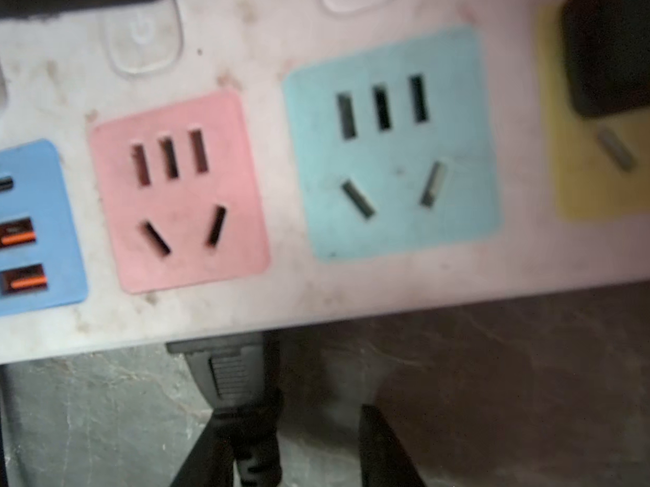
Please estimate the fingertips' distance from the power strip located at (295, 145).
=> 72 mm
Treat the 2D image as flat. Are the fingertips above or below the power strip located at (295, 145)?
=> below
